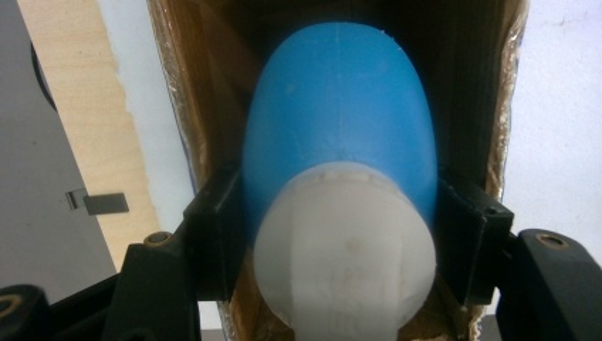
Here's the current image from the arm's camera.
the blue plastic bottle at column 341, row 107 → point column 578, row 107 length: 27 centimeters
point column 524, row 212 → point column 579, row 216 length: 5 centimeters
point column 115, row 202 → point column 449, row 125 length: 33 centimeters
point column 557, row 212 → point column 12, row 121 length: 140 centimeters
